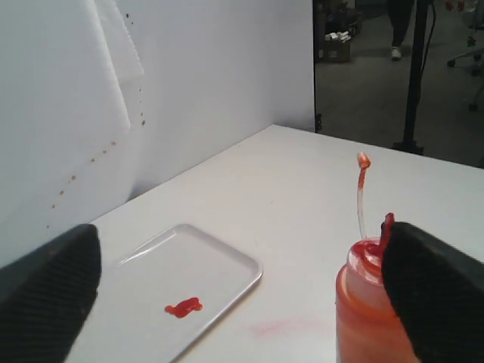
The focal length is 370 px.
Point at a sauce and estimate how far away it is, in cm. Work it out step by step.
Pixel: (183, 307)
Endpoints: (169, 313), (201, 302)
Apparent size = √((201 − 169)² + (313 − 302)²) = 34 px
Physical size ≈ 4.1 cm
Distance from the camera = focal length × physical size ÷ apparent size = 370 × 4.1 ÷ 34 = 44.6 cm
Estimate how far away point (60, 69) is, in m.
0.535
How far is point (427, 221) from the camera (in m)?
0.550
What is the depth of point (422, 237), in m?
0.092
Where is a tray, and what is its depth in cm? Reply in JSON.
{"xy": [228, 261], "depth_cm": 52.5}
